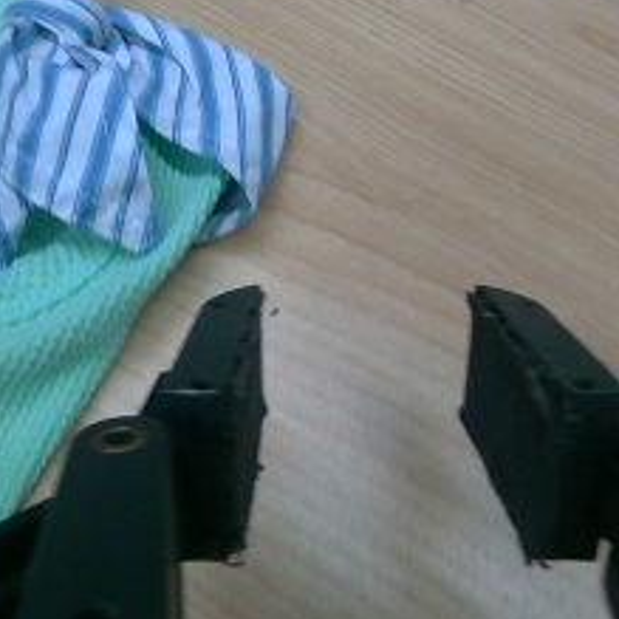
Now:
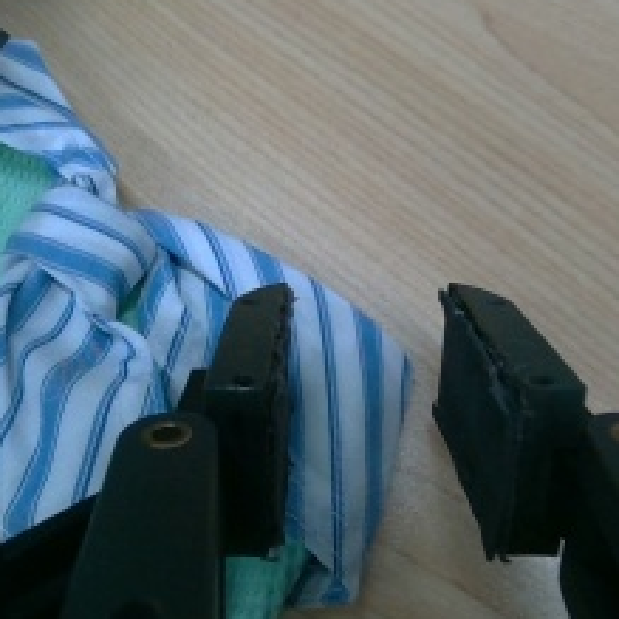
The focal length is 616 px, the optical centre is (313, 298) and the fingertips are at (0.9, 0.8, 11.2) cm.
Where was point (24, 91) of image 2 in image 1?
out of view
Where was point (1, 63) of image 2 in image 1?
out of view
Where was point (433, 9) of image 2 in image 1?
out of view
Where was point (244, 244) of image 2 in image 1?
[176, 26]
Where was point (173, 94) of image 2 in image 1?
out of view
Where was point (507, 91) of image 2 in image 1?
out of view
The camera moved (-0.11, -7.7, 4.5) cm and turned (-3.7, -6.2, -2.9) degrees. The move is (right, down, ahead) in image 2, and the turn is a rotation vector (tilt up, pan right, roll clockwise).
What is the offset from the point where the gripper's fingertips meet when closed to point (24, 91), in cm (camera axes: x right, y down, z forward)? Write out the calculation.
Same point in image 1: out of view, so can't triangulate
Depth ≈ 13.6 cm
Right of the camera = (x - centre x) * depth / focal length = (24 - 313) * 13.6 / 616 = -6.4 cm
Down from the camera = (y - centre y) * depth / focal length = (91 - 298) * 13.6 / 616 = -4.6 cm
Offset = (right, down, depth) - fingertips = (-6.4, -4.6, 13.6) - (0.9, 0.8, 11.2) = (-7.3, -5.4, 2.4) cm
Between the fingers? no
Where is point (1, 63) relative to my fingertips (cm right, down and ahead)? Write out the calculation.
Same point in image 1: out of view, so can't triangulate
Depth ≈ 13.6 cm
Right of the camera = (x - centre x) * depth / focal length = (1 - 313) * 13.6 / 616 = -6.9 cm
Down from the camera = (y - centre y) * depth / focal length = (63 - 298) * 13.6 / 616 = -5.2 cm
Offset = (right, down, depth) - fingertips = (-6.9, -5.2, 13.6) - (0.9, 0.8, 11.2) = (-7.8, -6.0, 2.4) cm
Between the fingers? no
